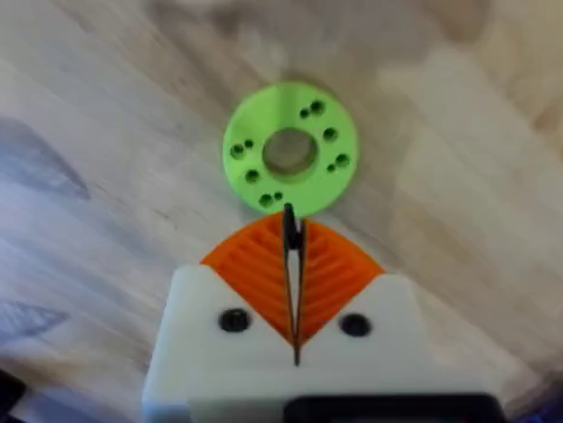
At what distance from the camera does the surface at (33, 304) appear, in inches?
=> 13.3
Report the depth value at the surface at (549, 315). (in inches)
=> 14.4
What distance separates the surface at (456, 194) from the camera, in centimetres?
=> 31.7
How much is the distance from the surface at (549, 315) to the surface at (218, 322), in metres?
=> 0.344
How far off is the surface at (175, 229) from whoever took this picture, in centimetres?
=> 31.8
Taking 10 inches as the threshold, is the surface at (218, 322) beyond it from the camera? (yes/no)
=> No
